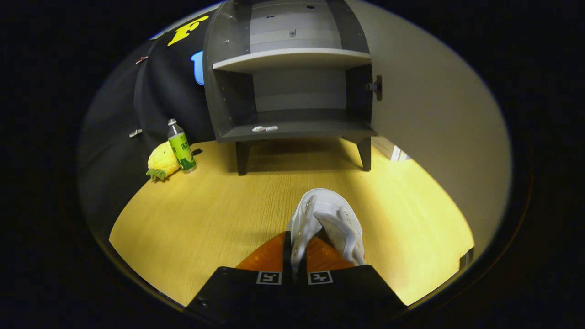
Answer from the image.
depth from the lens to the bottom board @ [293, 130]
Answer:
around 27.9 centimeters
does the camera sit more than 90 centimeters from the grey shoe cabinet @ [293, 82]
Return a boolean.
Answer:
false
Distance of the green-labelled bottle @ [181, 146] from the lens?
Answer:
around 34.4 centimeters
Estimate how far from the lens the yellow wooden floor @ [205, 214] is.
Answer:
around 25.4 centimeters
